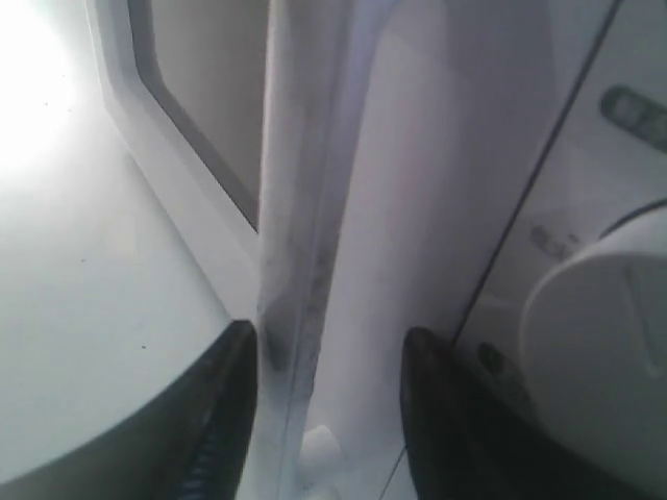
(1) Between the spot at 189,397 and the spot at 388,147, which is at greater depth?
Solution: spot at 388,147
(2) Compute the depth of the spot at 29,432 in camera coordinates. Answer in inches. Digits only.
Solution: 7.0
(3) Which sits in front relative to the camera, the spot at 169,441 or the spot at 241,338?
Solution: spot at 169,441
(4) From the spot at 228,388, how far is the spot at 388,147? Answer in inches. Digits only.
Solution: 2.3
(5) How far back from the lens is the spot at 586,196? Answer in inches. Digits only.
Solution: 3.0
